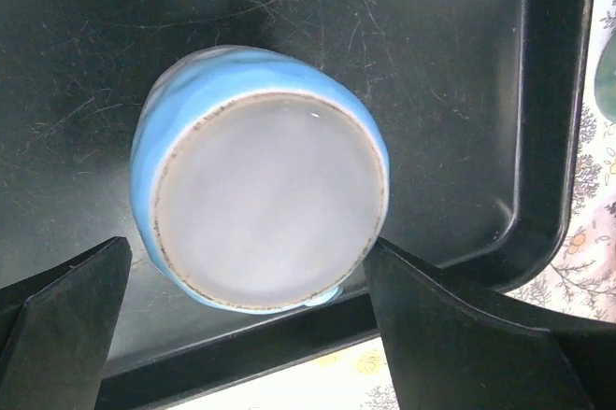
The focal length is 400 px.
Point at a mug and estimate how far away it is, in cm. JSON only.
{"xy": [259, 183], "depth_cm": 11.2}
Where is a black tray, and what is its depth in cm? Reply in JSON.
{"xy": [14, 52], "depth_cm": 16.8}
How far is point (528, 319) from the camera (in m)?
0.069
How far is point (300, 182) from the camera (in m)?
0.114
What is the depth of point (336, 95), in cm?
10.9
